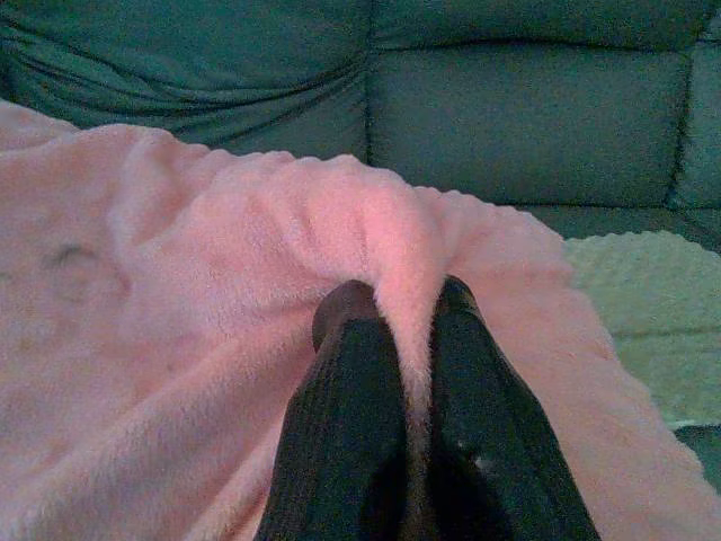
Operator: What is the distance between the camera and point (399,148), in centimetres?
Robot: 64 centimetres
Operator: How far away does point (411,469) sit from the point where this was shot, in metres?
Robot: 0.06 metres
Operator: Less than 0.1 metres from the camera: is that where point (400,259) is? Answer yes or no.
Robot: Yes
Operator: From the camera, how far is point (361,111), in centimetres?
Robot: 63 centimetres
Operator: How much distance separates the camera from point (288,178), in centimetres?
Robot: 12 centimetres
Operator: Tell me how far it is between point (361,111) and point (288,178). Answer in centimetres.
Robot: 55 centimetres
